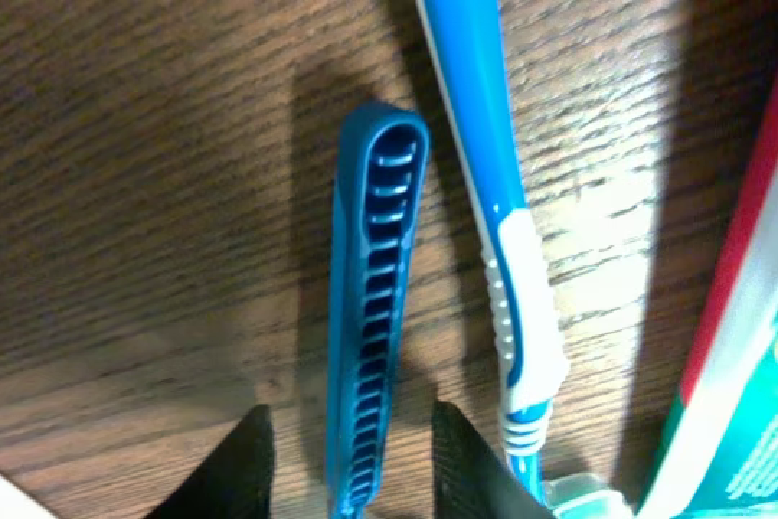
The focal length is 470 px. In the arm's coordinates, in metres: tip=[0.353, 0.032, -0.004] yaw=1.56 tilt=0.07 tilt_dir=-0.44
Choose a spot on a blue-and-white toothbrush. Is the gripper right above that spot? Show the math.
Blue-and-white toothbrush: at (458, 22)
Going straight down, the gripper lands at: (340, 429)
Offset right in the image ≈ 0.013 m
Offset up in the image ≈ 0.074 m
Image right, in the arm's axes = (cos(yaw), sin(yaw)) = (cos(1.56), sin(1.56)) = (0.011, 1.000)
Image up, in the arm's axes = (-sin(yaw), cos(yaw)) = (-1.000, 0.011)
Move = offset right × image right + offset up × image up = 0.013 × (0.011, 1.000) + 0.074 × (-1.000, 0.011) = (-0.074, 0.014) m
New position = tip + move = (0.353, 0.032) + (-0.074, 0.014) = (0.279, 0.046) m
Length of the move = √((-0.074)² + 0.014²) = 0.075 m
Lined up (within 0.02 m)? 0.075 ≥ 0.02, so no
